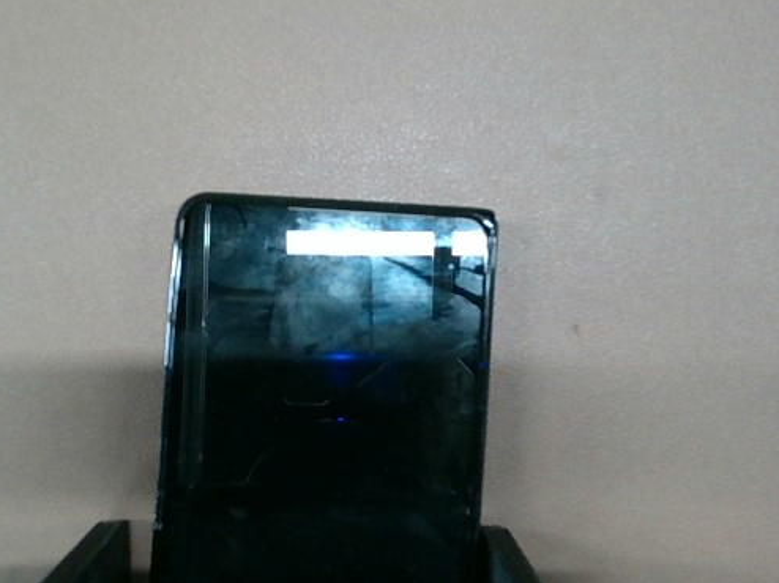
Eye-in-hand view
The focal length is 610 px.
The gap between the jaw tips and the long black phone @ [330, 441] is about 2.0 inches.
